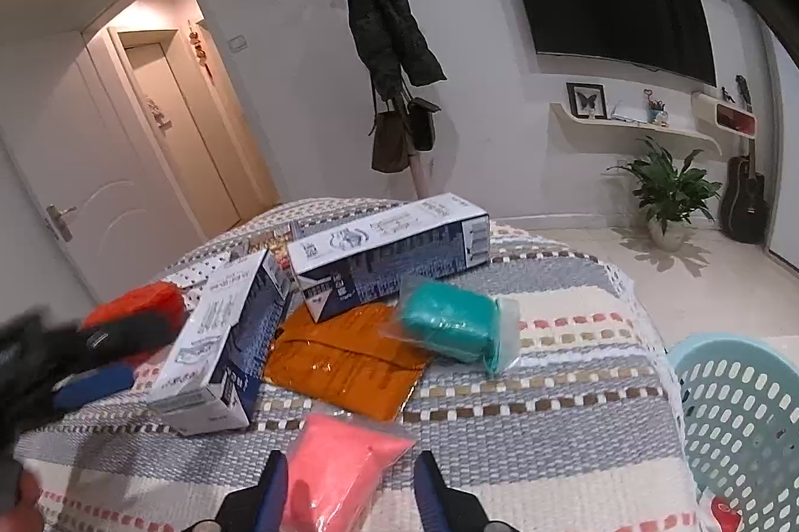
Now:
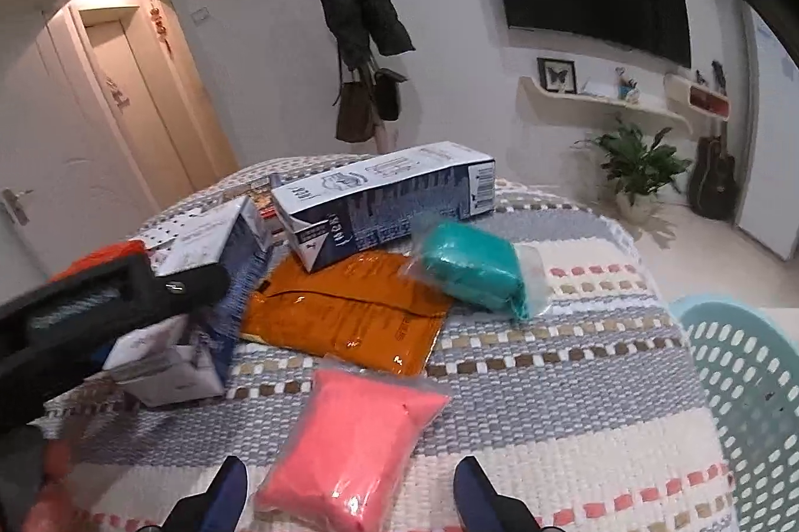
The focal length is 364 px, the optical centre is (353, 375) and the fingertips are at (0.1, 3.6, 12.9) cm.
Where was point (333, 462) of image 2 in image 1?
[308, 489]
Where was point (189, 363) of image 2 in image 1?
[219, 399]
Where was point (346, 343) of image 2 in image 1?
[337, 389]
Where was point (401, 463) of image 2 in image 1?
[364, 494]
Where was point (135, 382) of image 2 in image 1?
[174, 414]
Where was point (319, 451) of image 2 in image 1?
[299, 480]
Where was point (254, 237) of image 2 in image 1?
[274, 286]
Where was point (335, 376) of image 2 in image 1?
[320, 419]
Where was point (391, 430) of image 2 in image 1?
[356, 466]
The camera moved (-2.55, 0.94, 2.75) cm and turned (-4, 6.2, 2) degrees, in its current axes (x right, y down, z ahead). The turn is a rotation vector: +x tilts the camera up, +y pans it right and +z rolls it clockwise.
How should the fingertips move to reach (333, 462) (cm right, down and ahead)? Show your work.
Same point in image 1: (308, 489)
Lens distortion: small
Without the rotation = (308, 489) rotated by (4, -6.2, -2) degrees = (272, 466)
Disparity in x = 272 - 333 = -61 px
Pixels from centre = 272 - 353 = -81 px
Depth = (focal length * move right - pixels from centre * move ahead) / disparity = (364 * (-2.55) - (-81) * 2.75) / (-61) = (-928.2 - (-222.75)) / (-61) = -705.45 / (-61) = 11.6 cm
Right of the camera = (x - centre x) * depth / focal length = (333 - 353) * 11.6 / 364 = -0.6 cm
Down from the camera = (y - centre y) * depth / focal length = (462 - 375) * 11.6 / 364 = 2.8 cm
From the fingertips = (right, down, depth) - fingertips = (-0.6, 2.8, 11.6) - (0.1, 3.6, 12.9) = (-0.7, -0.8, -1.3) cm
Would closing now pinch that exact spot? maybe
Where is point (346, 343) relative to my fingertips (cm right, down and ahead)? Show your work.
Same point in image 1: (337, 389)
Lens distortion: small
Without the rotation = (337, 389) rotated by (4, -6.2, -2) degrees = (297, 365)
Disparity in x = 297 - 346 = -49 px
Pixels from centre = 297 - 353 = -56 px
Depth = (focal length * move right - pixels from centre * move ahead) / disparity = (364 * (-2.55) - (-56) * 2.75) / (-49) = (-928.2 - (-154)) / (-49) = -774.2 / (-49) = 15.8 cm
Right of the camera = (x - centre x) * depth / focal length = (346 - 353) * 15.8 / 364 = -0.3 cm
Down from the camera = (y - centre y) * depth / focal length = (343 - 375) * 15.8 / 364 = -1.4 cm
From the fingertips = (right, down, depth) - fingertips = (-0.3, -1.4, 15.8) - (0.1, 3.6, 12.9) = (-0.4, -5.0, 2.9) cm
Would closing now pinch that exact spot? no
